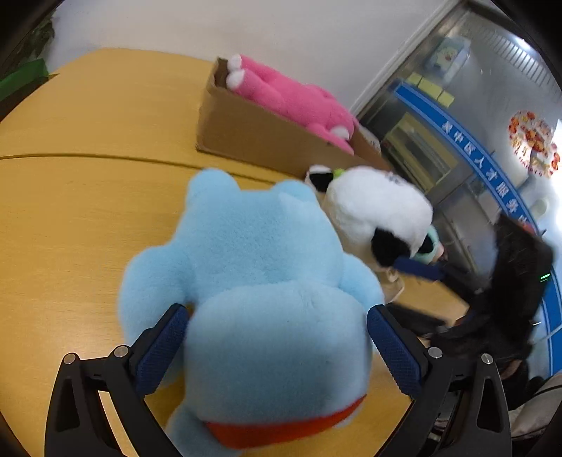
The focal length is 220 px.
Given the point at (119, 337) and the point at (133, 241), return the one closer to the camera. the point at (119, 337)
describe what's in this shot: A gripper is over a light blue stuffed toy on a wooden table, with a pink one and a white and black one behind it.
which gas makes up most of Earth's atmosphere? Nitrogen
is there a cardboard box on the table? Yes, there's a cardboard box on the table.
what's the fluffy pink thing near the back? A stuffed toy
Estimate the extra distance from the camera to the point at (100, 260) compared with the light blue plush at (260, 281). 26 millimetres
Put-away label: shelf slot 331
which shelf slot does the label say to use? It goes in shelf slot 331.
